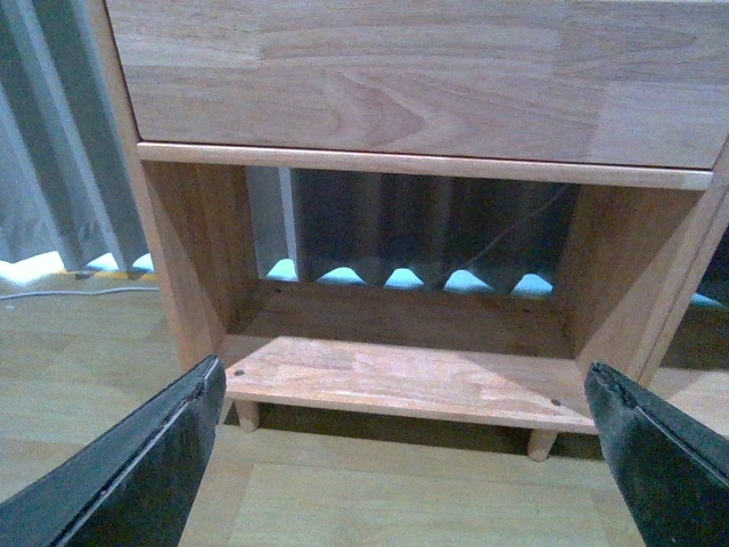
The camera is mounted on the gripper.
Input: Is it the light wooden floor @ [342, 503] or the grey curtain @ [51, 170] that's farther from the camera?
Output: grey curtain
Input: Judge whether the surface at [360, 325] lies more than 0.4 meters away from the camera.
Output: Yes.
